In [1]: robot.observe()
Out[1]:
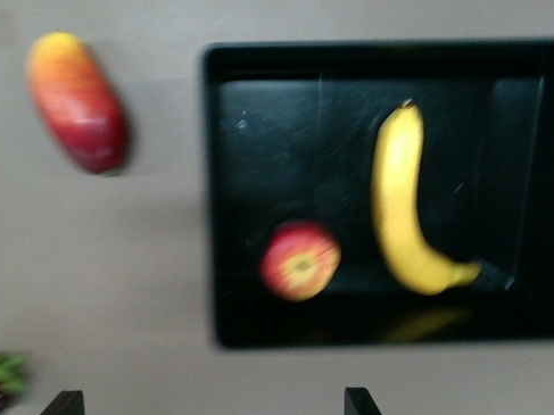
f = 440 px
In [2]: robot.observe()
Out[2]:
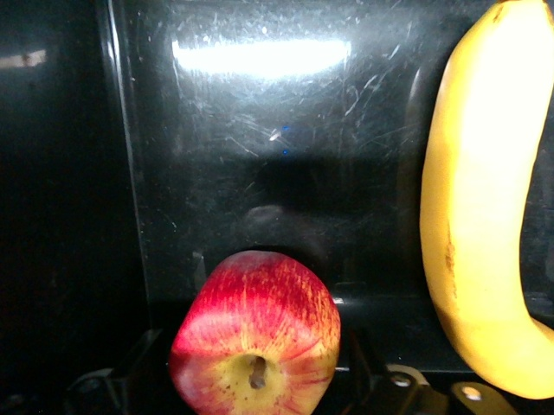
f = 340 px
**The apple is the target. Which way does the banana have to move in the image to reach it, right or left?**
Left.

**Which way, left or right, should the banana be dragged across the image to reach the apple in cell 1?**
Left.

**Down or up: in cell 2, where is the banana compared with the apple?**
Up.

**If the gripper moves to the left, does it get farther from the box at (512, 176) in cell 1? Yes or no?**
Yes.

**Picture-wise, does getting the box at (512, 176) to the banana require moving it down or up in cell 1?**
Down.

